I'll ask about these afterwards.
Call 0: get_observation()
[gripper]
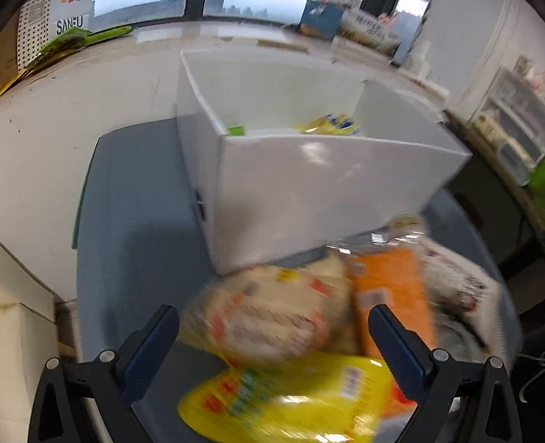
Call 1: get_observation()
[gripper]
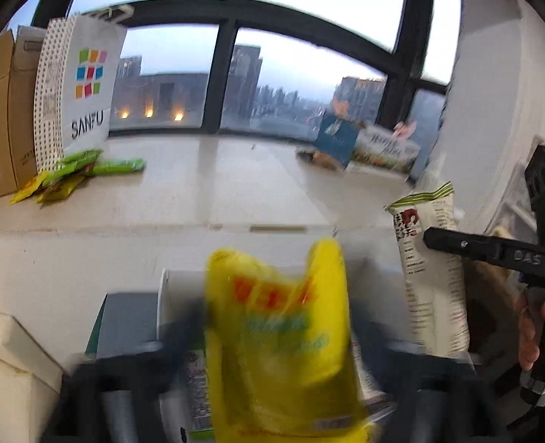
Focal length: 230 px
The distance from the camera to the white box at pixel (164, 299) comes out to 0.209 metres.
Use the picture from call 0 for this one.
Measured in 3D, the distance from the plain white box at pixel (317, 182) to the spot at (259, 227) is 0.044 metres.
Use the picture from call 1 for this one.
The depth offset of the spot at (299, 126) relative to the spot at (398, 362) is 0.774 metres.
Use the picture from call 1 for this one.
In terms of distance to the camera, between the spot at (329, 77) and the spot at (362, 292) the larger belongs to the spot at (329, 77).
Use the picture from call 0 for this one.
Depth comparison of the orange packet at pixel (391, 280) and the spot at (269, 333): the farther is the orange packet at pixel (391, 280).
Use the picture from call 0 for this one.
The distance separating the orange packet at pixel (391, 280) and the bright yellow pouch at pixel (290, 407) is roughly 0.110 metres.
